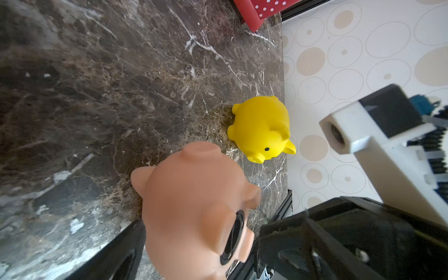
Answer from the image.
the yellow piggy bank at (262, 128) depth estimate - 255 millimeters
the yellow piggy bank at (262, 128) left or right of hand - Right
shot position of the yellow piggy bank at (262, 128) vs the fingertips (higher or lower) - Higher
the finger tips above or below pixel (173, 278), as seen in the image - Above
